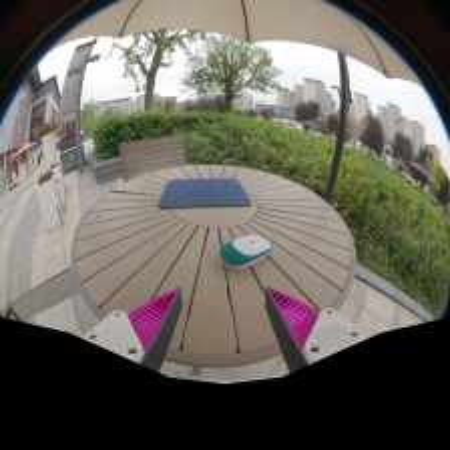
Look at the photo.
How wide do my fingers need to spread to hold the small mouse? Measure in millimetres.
53 mm
